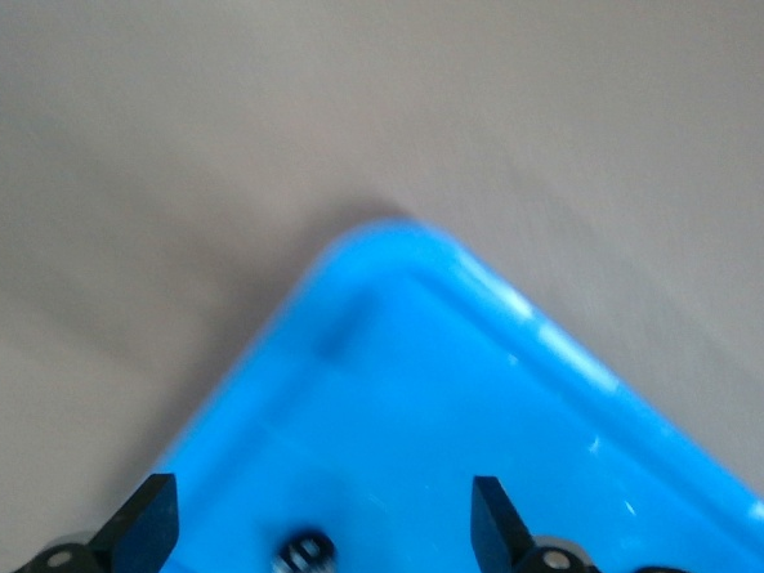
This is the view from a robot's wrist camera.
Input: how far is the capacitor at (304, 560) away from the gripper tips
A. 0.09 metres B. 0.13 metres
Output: A
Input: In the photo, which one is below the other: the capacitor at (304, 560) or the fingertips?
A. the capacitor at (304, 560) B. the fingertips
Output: A
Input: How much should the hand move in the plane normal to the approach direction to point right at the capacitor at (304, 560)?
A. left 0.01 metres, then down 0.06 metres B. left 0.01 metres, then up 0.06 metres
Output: A
